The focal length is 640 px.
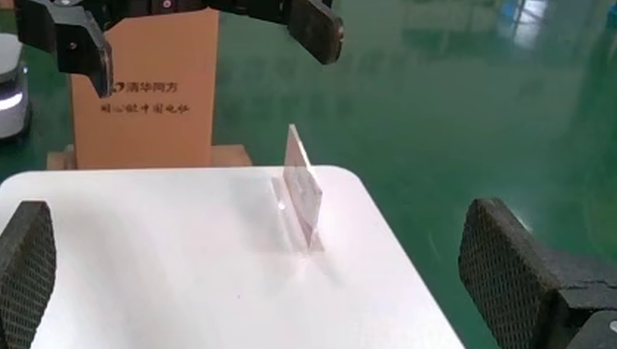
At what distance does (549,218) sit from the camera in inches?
90.25

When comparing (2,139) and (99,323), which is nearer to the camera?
(99,323)

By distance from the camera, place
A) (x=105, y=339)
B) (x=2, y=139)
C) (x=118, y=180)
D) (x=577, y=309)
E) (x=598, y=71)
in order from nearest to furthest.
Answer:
(x=577, y=309) < (x=105, y=339) < (x=118, y=180) < (x=2, y=139) < (x=598, y=71)

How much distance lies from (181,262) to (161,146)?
109.9cm

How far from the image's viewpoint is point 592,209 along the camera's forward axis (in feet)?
7.73

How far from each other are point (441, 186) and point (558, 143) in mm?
629

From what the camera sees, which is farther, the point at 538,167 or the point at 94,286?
the point at 538,167

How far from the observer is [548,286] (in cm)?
12.0

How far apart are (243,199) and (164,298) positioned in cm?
19.3

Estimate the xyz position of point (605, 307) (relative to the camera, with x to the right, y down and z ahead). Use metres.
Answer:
(0.049, 0.022, 0.114)

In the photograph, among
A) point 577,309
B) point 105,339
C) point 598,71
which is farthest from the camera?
point 598,71

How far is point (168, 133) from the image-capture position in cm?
171.8

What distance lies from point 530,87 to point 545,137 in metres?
0.48

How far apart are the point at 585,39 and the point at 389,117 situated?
1.53m

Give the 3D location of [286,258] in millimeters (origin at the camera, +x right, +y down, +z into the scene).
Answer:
(-26, 92, 704)

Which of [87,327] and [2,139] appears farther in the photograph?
[2,139]

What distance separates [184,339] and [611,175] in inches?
91.06

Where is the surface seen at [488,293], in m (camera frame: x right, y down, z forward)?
(0.038, 0.026, 0.144)

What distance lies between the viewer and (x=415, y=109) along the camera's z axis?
2.92 meters

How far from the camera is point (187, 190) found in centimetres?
79.6

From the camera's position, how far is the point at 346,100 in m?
2.97

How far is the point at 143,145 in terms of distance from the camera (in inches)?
67.65

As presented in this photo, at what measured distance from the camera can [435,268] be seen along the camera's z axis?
2.03 metres
